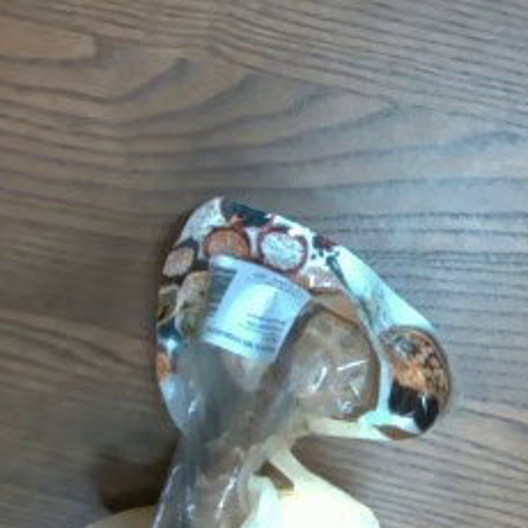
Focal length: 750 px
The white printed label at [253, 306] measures 3.4 cm across.
